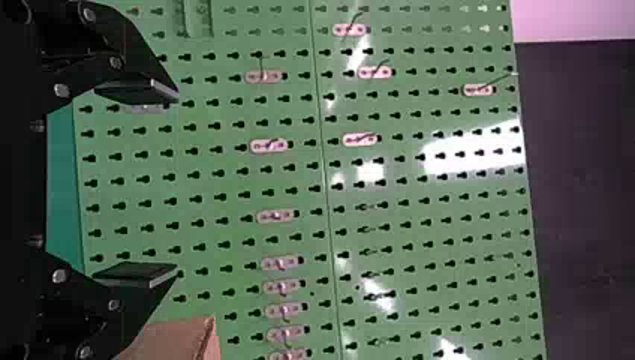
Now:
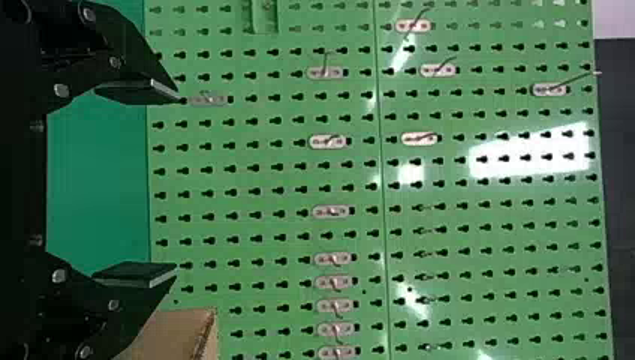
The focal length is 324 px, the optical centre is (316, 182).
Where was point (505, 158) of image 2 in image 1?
[441, 155]
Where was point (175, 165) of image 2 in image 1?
[109, 176]
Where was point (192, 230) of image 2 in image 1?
[130, 243]
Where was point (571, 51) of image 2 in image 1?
[495, 54]
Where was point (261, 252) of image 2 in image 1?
[205, 261]
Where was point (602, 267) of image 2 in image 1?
[531, 253]
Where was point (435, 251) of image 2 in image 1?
[379, 248]
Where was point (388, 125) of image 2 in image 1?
[329, 127]
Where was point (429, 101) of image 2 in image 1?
[367, 102]
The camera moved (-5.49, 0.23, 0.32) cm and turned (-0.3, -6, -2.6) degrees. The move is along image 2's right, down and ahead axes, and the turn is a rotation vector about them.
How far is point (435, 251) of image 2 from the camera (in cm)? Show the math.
Same point in image 1: (379, 248)
Lens distortion: small
Corrected for the turn = (379, 248) rotated by (0.3, 6, 2.6) degrees = (412, 252)
Parallax in x = 412 − 435 = -23 px
Pixels from centre = 412 − 316 = 96 px
Depth = (focal length × move right − pixels from centre × move ahead) ÷ parallax = (324 × (-5.49) − 96 × 0.32) ÷ (-23) = (-1778.76 − 30.72) ÷ (-23) = -1809.48 ÷ (-23) = 78.7 cm
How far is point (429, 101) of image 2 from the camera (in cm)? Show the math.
Same point in image 1: (367, 102)
Lens distortion: small
Corrected for the turn = (367, 102) rotated by (0.3, 6, 2.6) degrees = (406, 102)
Parallax in x = 406 − 429 = -23 px
Pixels from centre = 406 − 316 = 90 px
Depth = (focal length × move right − pixels from centre × move ahead) ÷ parallax = (324 × (-5.49) − 90 × 0.32) ÷ (-23) = (-1778.76 − 28.8) ÷ (-23) = -1807.56 ÷ (-23) = 78.6 cm
